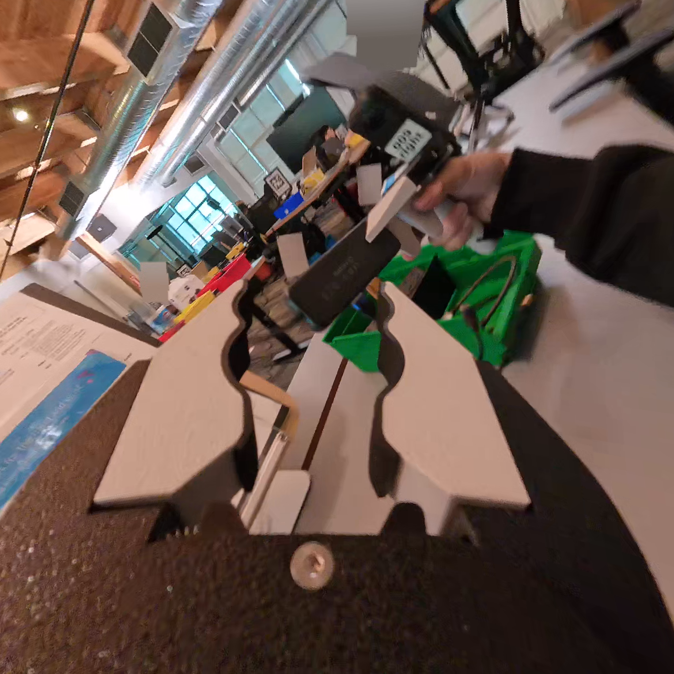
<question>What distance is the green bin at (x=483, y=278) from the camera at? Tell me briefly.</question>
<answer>Approximately 23.5 inches.</answer>
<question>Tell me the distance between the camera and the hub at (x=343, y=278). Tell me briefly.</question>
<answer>Around 10.5 inches.</answer>
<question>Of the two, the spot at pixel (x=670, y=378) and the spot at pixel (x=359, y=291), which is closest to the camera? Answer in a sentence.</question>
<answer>It's the spot at pixel (x=359, y=291).</answer>
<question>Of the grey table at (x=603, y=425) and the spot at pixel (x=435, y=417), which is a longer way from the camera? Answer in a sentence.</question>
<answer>The grey table at (x=603, y=425) lies farther out.</answer>
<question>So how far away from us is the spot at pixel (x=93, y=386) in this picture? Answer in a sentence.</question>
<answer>I'd say 17.5 inches.</answer>
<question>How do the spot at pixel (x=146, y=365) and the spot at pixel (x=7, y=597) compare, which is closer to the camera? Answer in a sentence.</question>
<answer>That would be the spot at pixel (x=7, y=597).</answer>
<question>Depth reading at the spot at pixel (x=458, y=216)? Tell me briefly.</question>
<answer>Roughly 12.9 inches from the viewpoint.</answer>
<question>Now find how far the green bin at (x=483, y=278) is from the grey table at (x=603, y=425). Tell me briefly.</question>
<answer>~12.2 inches</answer>
